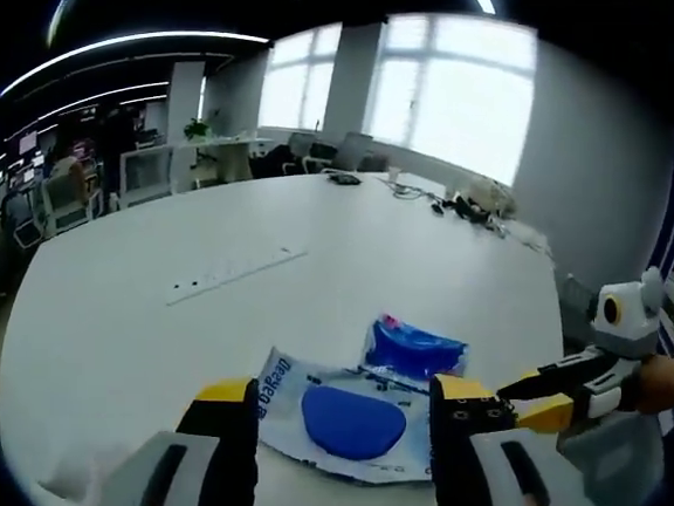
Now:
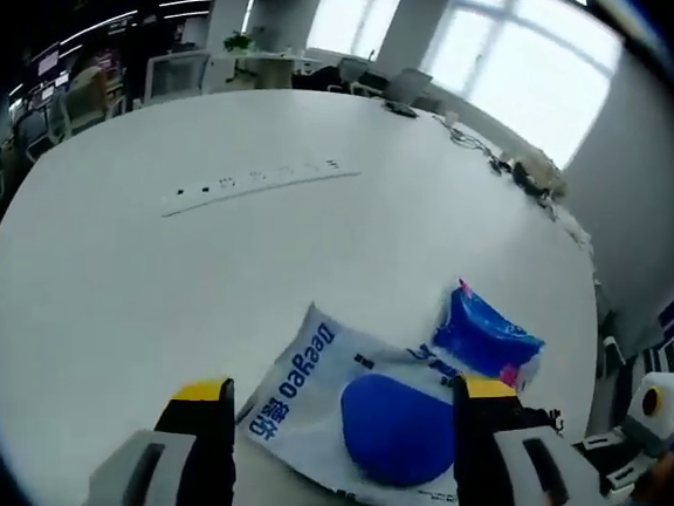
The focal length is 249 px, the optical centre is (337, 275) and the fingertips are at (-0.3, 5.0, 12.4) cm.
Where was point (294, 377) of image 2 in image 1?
[267, 390]
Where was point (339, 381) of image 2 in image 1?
[298, 392]
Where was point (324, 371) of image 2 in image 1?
[287, 387]
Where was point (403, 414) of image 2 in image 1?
[350, 411]
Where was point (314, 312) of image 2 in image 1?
[275, 351]
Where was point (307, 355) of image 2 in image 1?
[273, 376]
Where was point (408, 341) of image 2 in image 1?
[346, 363]
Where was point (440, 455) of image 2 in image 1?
[385, 437]
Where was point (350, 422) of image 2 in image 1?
[310, 418]
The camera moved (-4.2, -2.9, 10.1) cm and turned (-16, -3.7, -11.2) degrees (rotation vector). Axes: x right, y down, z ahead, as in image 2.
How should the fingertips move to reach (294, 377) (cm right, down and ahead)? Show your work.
Same point in image 1: (267, 390)
Lens distortion: too large to triangulate
Estimated depth ≈ 14.5 cm
Right of the camera ≈ -2.7 cm
Down from the camera ≈ 6.4 cm
From the fingertips = (right, down, depth) − fingertips = (-2.7, 6.4, 14.5) − (-0.3, 5.0, 12.4) = (-2.4, 1.4, 2.1) cm
If I closed now, would that point be between the fingertips? no
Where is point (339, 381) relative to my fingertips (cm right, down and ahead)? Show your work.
Same point in image 1: (298, 392)
Lens distortion: too large to triangulate
Estimated depth ≈ 15.9 cm
Right of the camera ≈ 0.2 cm
Down from the camera ≈ 7.2 cm
From the fingertips = (right, down, depth) − fingertips = (0.2, 7.2, 15.9) − (-0.3, 5.0, 12.4) = (0.5, 2.2, 3.5) cm
If I closed now, would that point be between the fingertips? no
